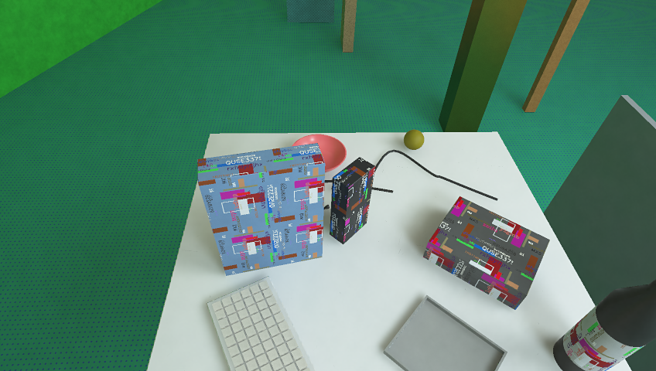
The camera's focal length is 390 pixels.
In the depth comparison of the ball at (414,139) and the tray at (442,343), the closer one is the tray.
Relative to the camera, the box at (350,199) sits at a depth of 76.9 cm.
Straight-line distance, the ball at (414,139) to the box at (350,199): 37.8 cm.
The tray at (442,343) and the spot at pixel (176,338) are 48.6 cm apart.
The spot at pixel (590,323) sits 61.2 cm from the camera.
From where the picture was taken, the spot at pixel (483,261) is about 77.2 cm away.
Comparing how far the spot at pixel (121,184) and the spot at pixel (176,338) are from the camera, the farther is the spot at pixel (121,184).
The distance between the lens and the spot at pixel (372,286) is 79.4 cm.
